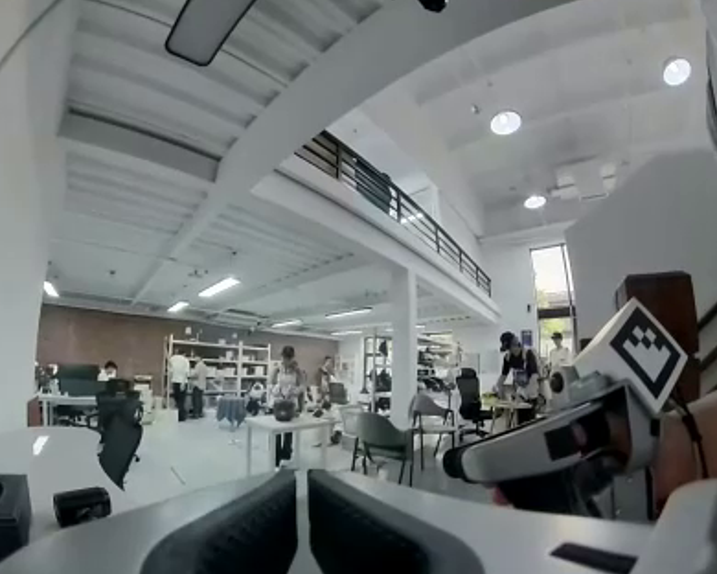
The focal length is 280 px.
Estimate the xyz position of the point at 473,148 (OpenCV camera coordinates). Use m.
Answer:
(2.579, -3.076, 6.017)

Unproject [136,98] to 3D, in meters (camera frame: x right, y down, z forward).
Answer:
(-1.204, -1.195, 1.200)

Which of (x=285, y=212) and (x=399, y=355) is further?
(x=399, y=355)

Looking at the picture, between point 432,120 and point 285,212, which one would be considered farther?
point 432,120

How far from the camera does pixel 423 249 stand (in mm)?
3912

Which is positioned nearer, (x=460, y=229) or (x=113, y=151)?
(x=113, y=151)

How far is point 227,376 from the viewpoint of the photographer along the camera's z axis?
17.408ft

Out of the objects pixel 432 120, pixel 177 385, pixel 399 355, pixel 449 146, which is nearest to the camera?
pixel 399 355

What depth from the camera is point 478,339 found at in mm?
7603

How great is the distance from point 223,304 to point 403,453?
4438mm

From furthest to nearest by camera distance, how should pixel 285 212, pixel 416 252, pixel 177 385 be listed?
pixel 177 385 → pixel 416 252 → pixel 285 212

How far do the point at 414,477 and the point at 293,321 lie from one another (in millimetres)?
4026

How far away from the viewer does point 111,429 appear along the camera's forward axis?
1.299 m

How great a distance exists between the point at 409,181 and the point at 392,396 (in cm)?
461.5

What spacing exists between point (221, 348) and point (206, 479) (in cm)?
352.9

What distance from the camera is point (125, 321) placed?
4501 mm

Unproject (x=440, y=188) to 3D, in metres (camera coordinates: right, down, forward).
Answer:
(1.785, -2.130, 6.088)

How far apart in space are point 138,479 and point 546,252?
1018.5cm

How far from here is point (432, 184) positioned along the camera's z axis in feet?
20.029

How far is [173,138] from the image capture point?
5.177ft

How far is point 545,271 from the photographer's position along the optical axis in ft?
25.071

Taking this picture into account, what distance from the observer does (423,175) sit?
590.7 cm

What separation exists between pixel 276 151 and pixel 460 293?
4433 mm
